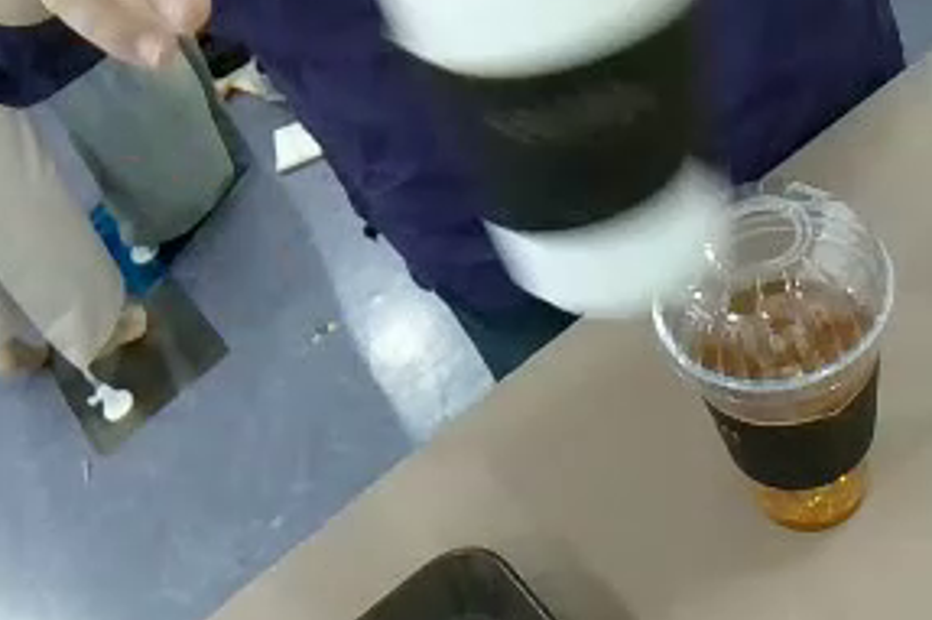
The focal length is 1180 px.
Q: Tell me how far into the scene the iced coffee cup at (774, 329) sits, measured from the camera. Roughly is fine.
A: Approx. 435 mm
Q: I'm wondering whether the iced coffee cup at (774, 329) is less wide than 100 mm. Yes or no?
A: Yes
